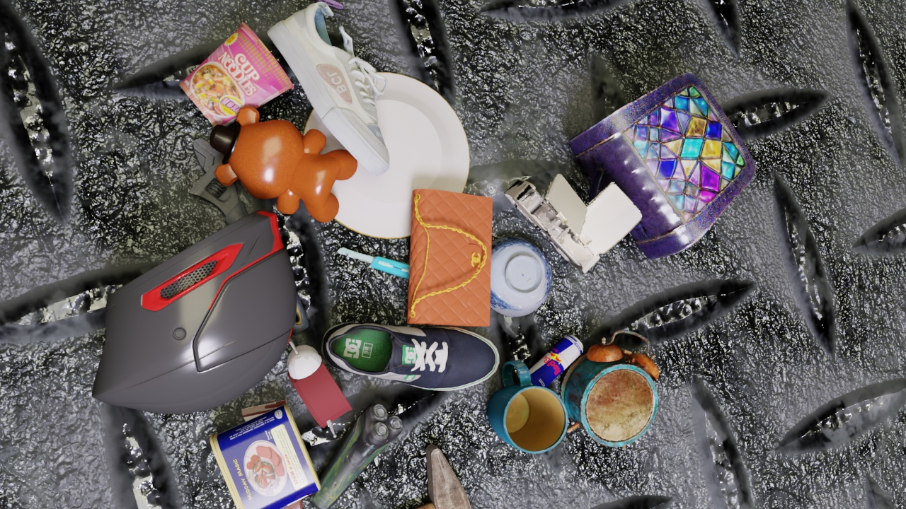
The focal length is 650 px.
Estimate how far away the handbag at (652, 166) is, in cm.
91.1
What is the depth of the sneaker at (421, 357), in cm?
82.8
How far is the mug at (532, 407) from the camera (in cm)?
84.4
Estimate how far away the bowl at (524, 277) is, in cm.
89.0
